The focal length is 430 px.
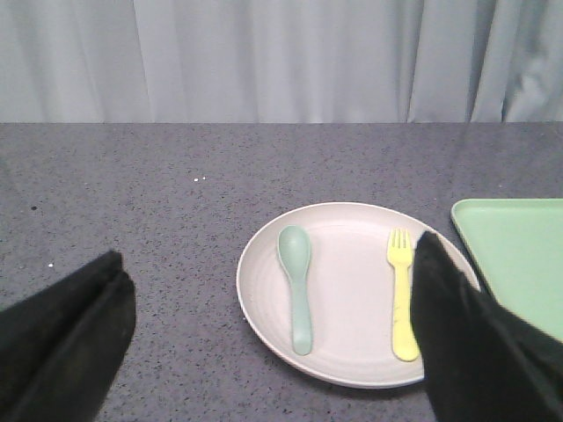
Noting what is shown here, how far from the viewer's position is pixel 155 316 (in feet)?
1.331

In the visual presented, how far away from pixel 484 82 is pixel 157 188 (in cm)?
54.8

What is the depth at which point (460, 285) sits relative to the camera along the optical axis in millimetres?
85

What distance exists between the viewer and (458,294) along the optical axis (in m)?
0.085

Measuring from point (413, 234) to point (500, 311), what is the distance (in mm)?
412

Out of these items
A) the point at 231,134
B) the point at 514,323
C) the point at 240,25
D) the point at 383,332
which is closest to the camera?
the point at 514,323

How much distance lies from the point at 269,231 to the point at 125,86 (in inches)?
15.98

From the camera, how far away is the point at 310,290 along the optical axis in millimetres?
429

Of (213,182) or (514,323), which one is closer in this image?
(514,323)

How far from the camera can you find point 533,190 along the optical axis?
58.1 cm

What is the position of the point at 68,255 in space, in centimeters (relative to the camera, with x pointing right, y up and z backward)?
(-23.4, -7.0, -47.5)

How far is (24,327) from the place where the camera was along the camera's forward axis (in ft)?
0.219

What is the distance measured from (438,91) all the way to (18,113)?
0.709m

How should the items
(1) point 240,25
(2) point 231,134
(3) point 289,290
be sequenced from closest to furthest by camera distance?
1. (3) point 289,290
2. (1) point 240,25
3. (2) point 231,134

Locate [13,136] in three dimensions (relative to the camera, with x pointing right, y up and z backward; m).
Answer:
(-0.437, 0.089, -0.708)

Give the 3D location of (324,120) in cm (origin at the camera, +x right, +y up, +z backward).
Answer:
(7.3, 12.5, -75.4)

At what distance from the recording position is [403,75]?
712mm

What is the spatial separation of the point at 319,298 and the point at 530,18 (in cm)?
56.7

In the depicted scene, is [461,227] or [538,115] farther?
[538,115]

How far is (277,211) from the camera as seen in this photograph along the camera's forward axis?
54.2 cm

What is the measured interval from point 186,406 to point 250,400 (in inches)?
1.92

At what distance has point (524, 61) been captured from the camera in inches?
27.84
